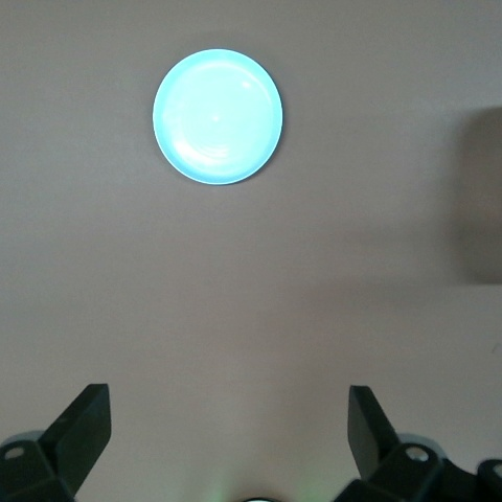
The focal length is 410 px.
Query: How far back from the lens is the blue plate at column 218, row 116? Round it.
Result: About 23in.
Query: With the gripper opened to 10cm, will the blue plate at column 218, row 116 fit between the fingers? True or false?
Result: False.
